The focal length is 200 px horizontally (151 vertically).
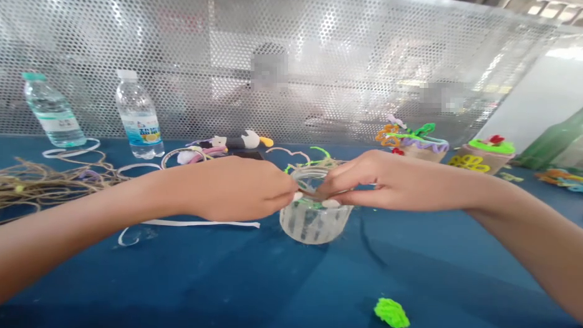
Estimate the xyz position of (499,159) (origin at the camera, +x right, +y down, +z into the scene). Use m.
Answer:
(0.462, -0.014, 0.496)

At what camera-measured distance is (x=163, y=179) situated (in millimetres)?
119

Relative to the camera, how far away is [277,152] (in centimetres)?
58.3

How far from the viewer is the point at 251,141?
1.860ft

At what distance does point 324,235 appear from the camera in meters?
0.237

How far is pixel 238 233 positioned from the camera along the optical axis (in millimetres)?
265

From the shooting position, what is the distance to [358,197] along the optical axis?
179 millimetres

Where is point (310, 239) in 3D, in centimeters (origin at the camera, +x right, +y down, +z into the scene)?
(2.1, 11.9, 23.9)

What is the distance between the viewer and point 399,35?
6.008 metres

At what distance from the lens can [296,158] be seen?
555 mm

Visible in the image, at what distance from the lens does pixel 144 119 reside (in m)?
0.378
